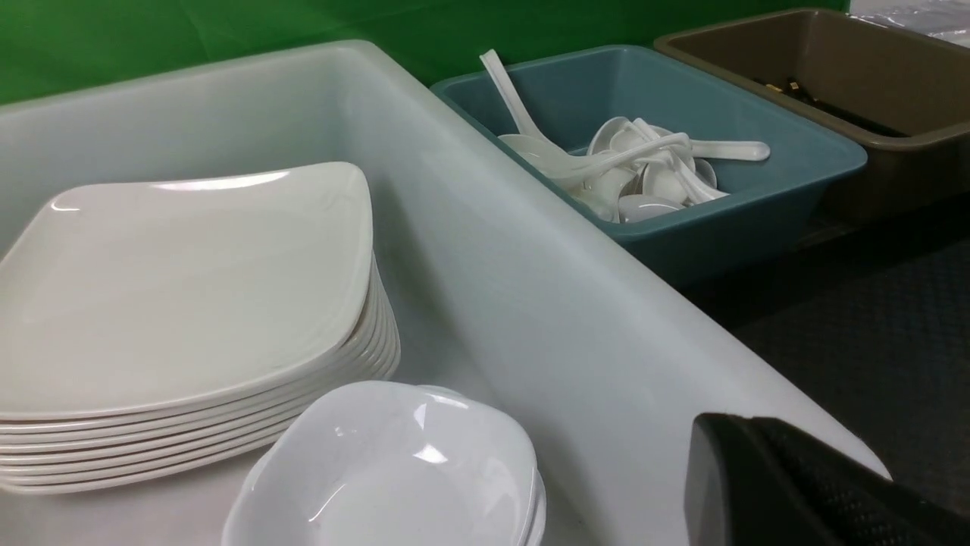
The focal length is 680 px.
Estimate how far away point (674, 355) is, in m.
0.251
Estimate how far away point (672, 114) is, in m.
0.639
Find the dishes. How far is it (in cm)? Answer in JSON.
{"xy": [394, 469], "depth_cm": 34.5}
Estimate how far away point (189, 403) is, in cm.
33.9
